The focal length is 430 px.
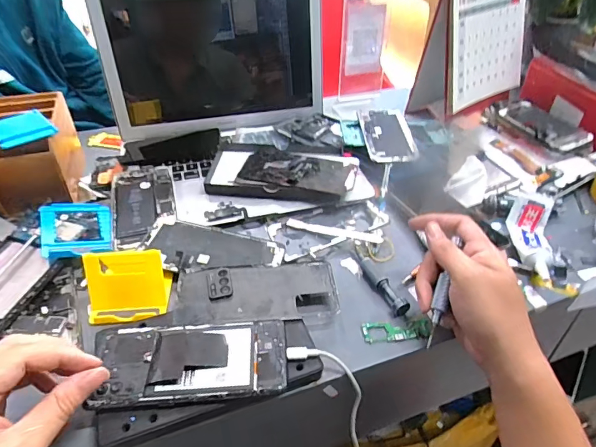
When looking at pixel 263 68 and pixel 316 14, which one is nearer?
pixel 316 14

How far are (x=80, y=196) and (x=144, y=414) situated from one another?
0.34 m

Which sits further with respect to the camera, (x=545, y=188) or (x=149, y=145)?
(x=149, y=145)

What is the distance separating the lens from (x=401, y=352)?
0.39 m

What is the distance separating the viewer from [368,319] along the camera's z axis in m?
0.42

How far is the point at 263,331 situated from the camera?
15.10 inches

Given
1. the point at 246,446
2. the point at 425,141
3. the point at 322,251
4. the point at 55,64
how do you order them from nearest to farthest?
the point at 322,251, the point at 425,141, the point at 246,446, the point at 55,64

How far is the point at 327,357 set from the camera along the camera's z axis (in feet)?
1.22

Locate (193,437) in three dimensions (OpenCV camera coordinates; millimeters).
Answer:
(-175, 362, 730)

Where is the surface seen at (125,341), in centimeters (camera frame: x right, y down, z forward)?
(-14.8, 10.1, 37.4)

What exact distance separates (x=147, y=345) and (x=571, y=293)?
1.405 ft

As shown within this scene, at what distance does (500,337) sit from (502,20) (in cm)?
60.1

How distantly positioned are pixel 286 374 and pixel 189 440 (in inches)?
18.79

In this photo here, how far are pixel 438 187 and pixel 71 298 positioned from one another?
0.46m

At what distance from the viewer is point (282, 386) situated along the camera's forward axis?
13.55 inches

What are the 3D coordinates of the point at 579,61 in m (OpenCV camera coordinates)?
(0.490, -0.282, 0.721)

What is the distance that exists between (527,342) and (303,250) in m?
0.25

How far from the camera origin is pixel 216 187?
22.20 inches

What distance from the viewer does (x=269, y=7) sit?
7.268 ft

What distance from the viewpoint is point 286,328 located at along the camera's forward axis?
38.8 centimetres

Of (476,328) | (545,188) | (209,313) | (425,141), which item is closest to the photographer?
(476,328)

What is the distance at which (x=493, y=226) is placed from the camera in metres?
0.52

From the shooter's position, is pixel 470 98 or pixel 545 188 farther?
pixel 470 98
